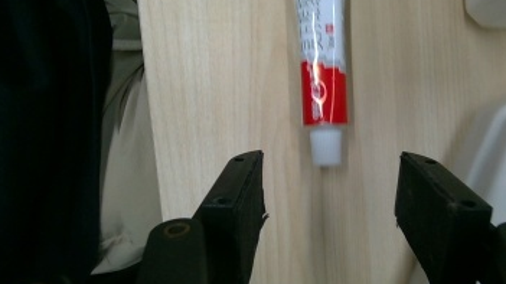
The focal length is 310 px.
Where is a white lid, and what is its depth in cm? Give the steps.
Pixel: (326, 134)
Opposite edges: (325, 127), (325, 165)
Size in the image = 165 - 127 = 38 px
Actual size ≈ 1.7 cm
Depth = focal length * actual size / size in the image = 310 * 1.7 / 38 = 13.9 cm
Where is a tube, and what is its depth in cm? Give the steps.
Pixel: (316, 2)
Opposite edges: (301, 72), (344, 71)
Size in the image = sqrt((344 - 301)^2 + (72 - 71)^2) = 43 px
Actual size ≈ 1.9 cm
Depth = focal length * actual size / size in the image = 310 * 1.9 / 43 = 13.7 cm
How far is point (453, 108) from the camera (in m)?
0.159
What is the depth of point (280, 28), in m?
0.157
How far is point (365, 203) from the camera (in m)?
0.163
